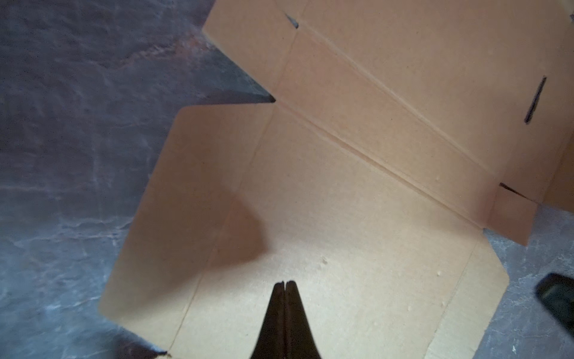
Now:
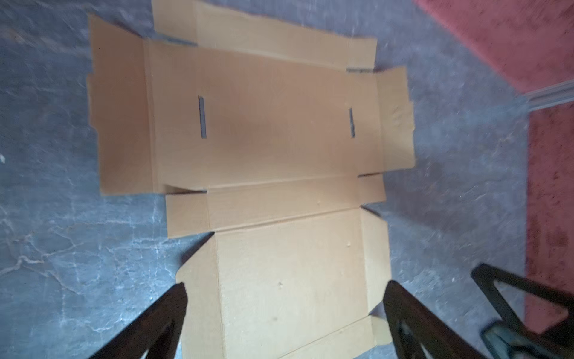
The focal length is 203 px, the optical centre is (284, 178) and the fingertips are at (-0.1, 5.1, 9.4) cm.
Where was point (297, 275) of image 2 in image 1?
[352, 265]
